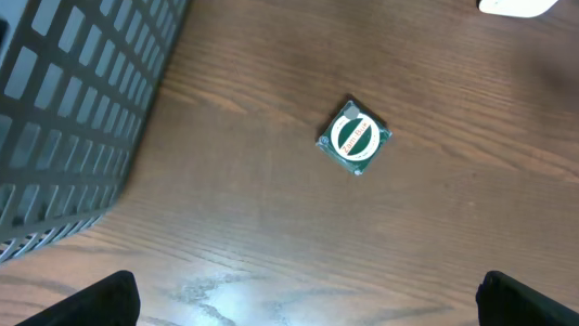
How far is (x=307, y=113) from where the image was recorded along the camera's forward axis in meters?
0.43

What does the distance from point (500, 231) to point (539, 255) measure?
0.06 meters

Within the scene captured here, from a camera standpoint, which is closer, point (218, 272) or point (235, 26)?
point (218, 272)

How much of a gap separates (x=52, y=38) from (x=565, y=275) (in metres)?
0.56

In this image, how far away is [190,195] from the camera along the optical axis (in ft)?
1.36

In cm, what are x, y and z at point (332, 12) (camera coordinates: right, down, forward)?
(5.4, -19.0, 44.3)

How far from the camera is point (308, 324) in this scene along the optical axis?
40.5 cm

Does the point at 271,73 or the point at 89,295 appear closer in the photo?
the point at 89,295

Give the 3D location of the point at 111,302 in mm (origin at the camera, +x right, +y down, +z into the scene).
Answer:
(-42, 33, 85)

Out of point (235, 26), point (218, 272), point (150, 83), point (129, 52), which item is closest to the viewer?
point (129, 52)

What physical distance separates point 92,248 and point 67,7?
0.30 metres

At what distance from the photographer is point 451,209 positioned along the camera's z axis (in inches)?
16.67

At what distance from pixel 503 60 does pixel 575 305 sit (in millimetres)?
323

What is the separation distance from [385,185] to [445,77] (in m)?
0.16

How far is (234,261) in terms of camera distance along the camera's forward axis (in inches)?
16.11

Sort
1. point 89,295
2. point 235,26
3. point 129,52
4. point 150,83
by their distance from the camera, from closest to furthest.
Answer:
point 89,295 → point 129,52 → point 150,83 → point 235,26

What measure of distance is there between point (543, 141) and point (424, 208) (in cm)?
18.3

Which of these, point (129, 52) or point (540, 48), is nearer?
point (129, 52)

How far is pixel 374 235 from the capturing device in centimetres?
41.7

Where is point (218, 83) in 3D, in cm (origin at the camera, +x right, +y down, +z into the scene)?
(-8.5, -9.5, 42.9)

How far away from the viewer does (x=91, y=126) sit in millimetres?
270

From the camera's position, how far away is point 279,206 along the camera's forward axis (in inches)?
16.42

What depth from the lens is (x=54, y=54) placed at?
0.20 meters
